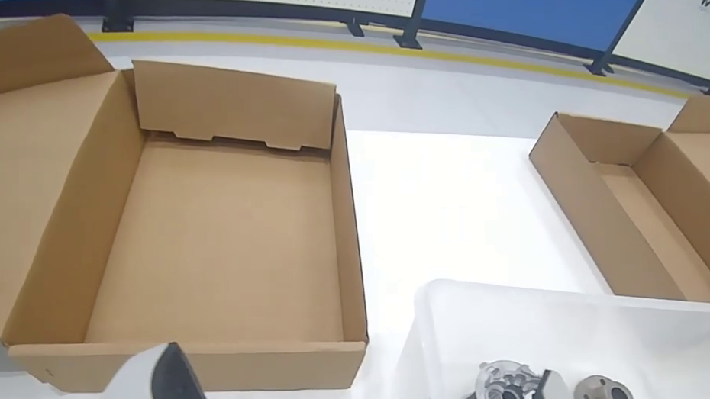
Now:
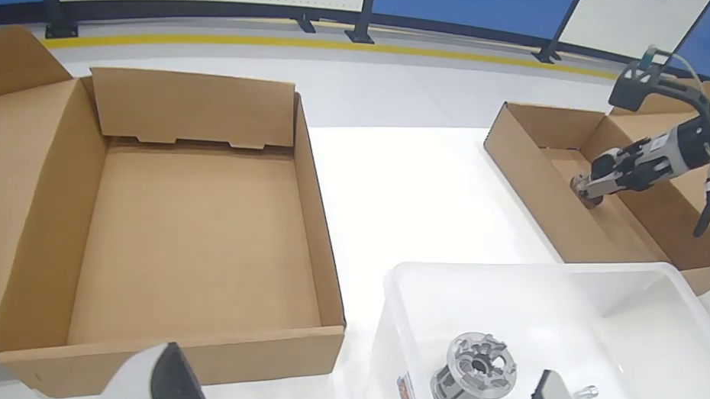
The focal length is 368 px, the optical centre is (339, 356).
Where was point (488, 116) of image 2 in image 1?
[536, 127]
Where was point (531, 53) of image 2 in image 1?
[583, 64]
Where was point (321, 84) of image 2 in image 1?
[366, 88]
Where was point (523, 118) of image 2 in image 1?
[573, 130]
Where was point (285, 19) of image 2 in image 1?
[334, 22]
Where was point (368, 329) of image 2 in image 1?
[394, 346]
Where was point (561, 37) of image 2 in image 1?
[615, 50]
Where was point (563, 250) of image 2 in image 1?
[611, 278]
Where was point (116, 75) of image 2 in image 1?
[157, 68]
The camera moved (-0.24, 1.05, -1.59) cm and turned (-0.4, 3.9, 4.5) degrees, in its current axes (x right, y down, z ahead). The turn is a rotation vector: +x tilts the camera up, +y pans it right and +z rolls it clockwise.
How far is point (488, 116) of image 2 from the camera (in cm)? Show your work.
Same point in image 1: (536, 127)
Lens distortion: too large to triangulate
Depth by eye: about 164.4 cm
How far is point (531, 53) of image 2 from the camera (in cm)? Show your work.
Same point in image 1: (583, 64)
Lens distortion: too large to triangulate
Depth by eye: about 214.1 cm
